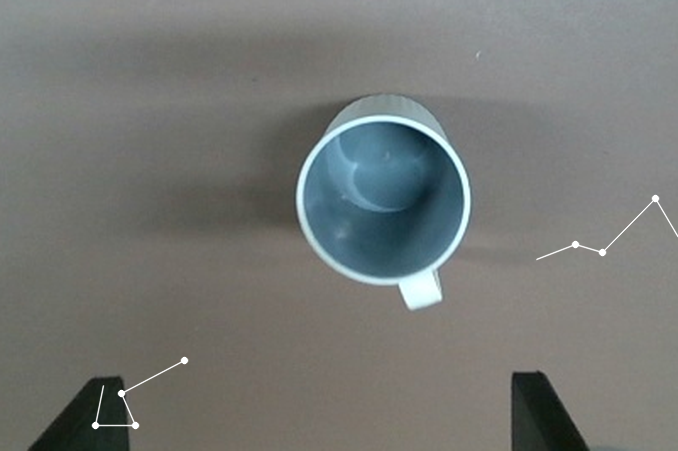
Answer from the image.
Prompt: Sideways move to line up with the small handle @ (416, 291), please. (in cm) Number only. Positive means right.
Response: 4.0

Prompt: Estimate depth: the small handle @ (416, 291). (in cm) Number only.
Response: 34.6

